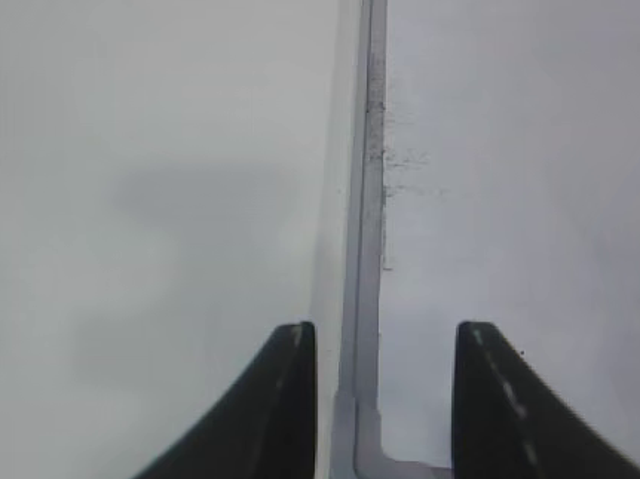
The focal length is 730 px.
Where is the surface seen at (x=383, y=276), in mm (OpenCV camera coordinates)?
(33, 19, 372)

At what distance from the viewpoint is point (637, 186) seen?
0.402 metres

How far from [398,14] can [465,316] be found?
23.2cm

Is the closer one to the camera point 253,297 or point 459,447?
point 459,447

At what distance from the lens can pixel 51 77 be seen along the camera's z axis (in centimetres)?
45.9

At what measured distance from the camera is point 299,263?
38.1cm

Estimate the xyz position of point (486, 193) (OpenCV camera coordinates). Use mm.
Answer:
(92, -25, 400)

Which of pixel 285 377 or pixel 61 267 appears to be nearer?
pixel 285 377

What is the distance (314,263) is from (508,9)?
24.3 centimetres

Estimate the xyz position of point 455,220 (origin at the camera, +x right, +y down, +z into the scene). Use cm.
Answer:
(7.3, -1.0, 39.1)

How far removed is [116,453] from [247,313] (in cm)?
8.3

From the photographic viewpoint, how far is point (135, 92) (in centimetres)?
45.2

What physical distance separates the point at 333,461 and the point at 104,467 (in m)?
0.096

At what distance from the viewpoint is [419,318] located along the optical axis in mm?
359

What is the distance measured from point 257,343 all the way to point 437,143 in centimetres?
15.8

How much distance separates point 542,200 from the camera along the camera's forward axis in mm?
397

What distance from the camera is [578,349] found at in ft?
1.142

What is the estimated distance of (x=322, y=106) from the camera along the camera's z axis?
0.445 metres

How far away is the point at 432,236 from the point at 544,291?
0.208 feet

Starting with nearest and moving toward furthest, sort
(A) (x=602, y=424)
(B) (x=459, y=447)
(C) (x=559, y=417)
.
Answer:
(C) (x=559, y=417)
(B) (x=459, y=447)
(A) (x=602, y=424)

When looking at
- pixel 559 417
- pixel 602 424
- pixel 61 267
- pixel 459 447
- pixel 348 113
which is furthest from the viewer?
pixel 348 113

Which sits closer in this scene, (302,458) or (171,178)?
(302,458)

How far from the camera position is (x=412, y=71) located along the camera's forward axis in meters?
0.456
